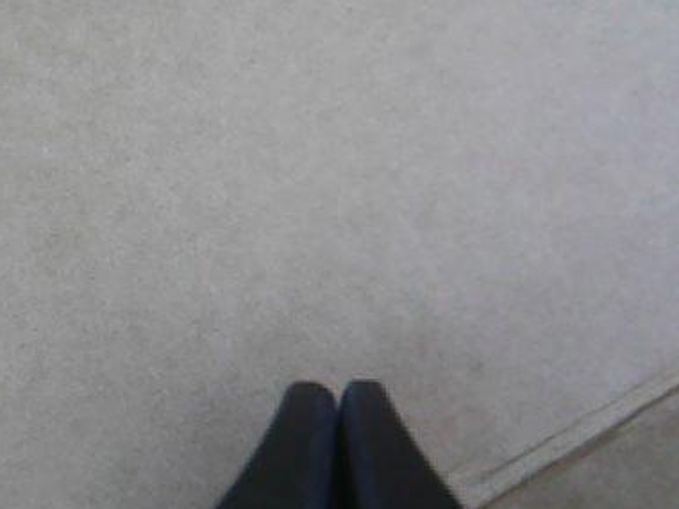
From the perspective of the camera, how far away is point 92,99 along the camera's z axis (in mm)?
169

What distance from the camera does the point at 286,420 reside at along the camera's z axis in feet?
0.346

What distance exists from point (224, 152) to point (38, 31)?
0.047 meters

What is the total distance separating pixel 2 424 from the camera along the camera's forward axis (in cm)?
17.2

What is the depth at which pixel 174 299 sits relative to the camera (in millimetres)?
165

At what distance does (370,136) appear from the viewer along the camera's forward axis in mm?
157

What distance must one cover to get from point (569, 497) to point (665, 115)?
64mm

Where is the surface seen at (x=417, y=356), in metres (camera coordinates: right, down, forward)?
(0.013, 0.018, 0.154)

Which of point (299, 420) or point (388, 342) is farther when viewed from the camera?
point (388, 342)

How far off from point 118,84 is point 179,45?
0.047 ft

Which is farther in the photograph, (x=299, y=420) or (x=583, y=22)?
(x=583, y=22)

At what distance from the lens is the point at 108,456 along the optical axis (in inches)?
6.57

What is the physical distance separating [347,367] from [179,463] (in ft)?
0.119

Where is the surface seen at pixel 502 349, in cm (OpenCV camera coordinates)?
(2.8, 1.6, 15.1)

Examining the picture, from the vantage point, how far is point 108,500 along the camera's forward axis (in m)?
0.167

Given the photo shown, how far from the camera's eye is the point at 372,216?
0.514 feet

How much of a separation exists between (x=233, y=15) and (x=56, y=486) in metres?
0.095

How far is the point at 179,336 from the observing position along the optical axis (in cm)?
16.4

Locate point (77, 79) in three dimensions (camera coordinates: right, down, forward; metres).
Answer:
(-0.051, -0.034, 0.170)

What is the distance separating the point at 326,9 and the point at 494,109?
0.036 meters

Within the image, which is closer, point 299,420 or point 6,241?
point 299,420
